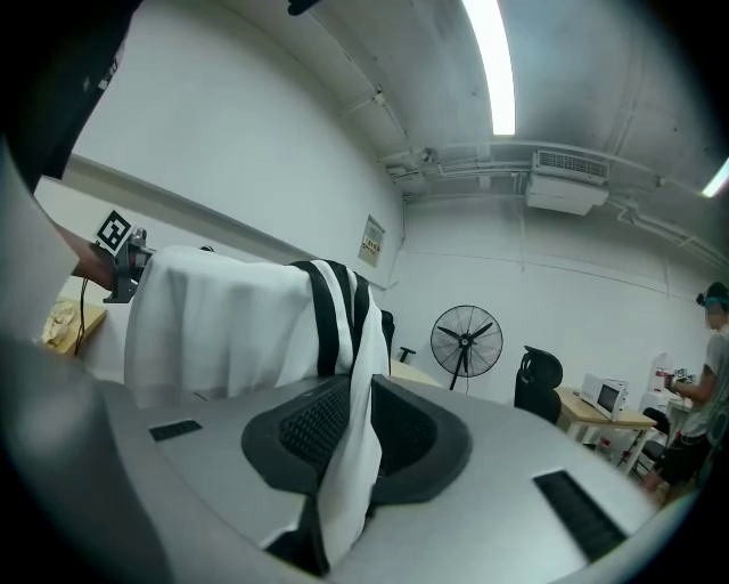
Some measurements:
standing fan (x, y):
465,339
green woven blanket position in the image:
Can't see any green woven blanket.
